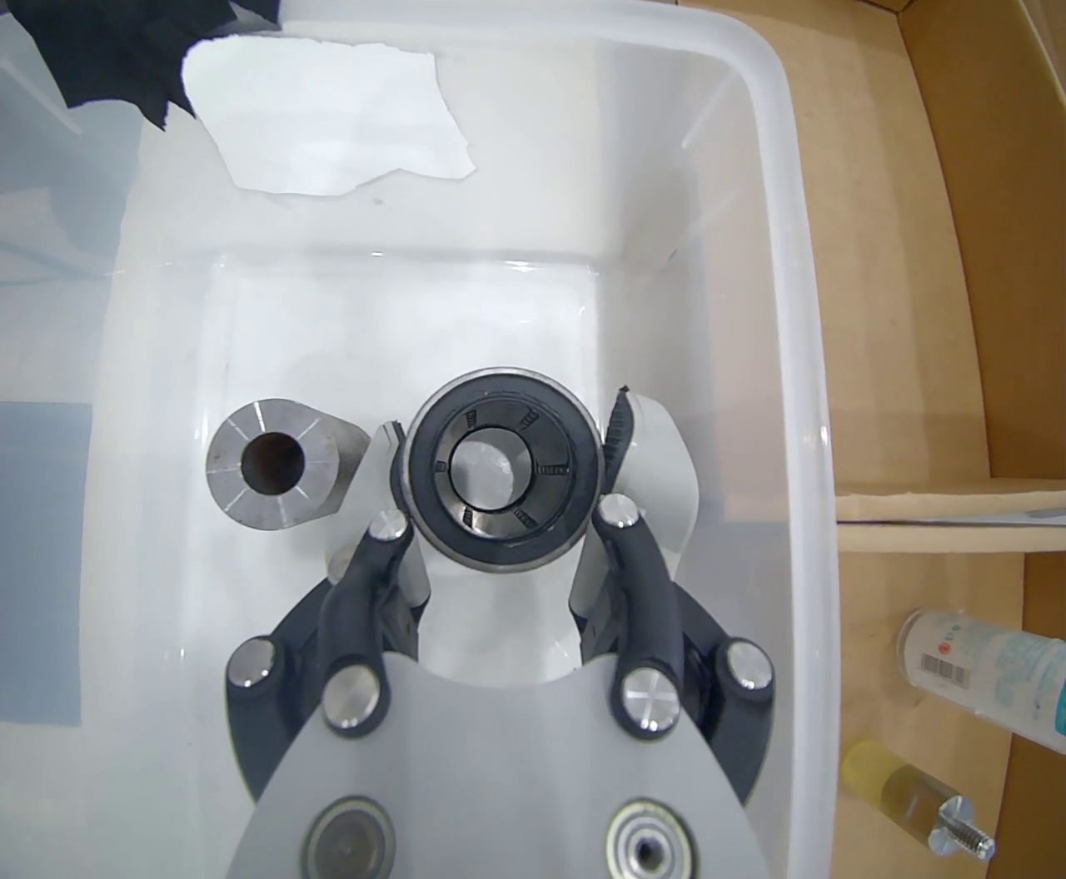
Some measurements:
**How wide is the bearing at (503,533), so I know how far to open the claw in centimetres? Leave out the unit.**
5.0

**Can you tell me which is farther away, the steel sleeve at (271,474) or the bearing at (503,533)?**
steel sleeve

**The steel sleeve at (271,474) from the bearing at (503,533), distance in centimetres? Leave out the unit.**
7.4

